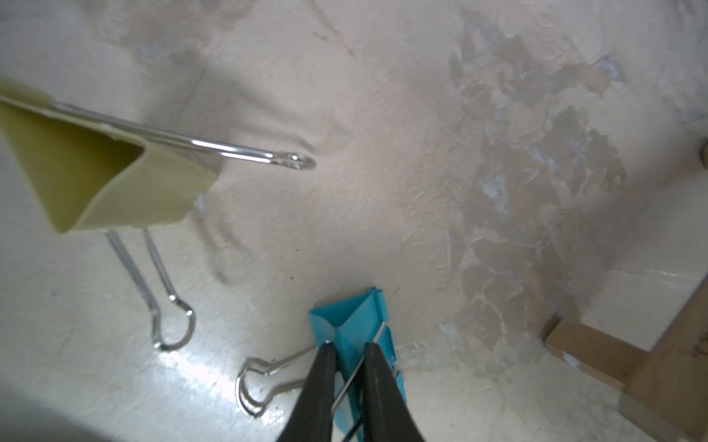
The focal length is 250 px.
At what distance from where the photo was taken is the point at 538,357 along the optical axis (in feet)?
0.46

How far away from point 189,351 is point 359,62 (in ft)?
0.46

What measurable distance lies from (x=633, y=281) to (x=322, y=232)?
19.3cm

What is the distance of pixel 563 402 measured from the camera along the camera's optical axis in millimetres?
143

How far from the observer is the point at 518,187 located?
0.443 ft

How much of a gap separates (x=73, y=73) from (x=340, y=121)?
103mm

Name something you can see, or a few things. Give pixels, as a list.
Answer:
- teal binder clip (357, 324)

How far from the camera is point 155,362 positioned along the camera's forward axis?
0.10 metres

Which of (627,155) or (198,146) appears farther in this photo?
(627,155)

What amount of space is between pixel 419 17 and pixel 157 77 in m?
0.12

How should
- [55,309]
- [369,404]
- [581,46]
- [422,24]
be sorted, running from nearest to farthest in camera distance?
[369,404] → [55,309] → [422,24] → [581,46]

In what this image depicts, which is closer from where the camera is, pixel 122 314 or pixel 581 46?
pixel 122 314

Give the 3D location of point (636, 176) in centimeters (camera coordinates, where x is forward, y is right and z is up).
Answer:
(15.2, 17.7, 2.4)

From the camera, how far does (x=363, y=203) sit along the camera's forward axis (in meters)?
0.12

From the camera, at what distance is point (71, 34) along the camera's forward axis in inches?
3.70

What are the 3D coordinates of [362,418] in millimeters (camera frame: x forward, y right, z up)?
(80, 4, -60)

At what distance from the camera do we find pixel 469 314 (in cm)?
13.0

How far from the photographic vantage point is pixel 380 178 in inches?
4.70
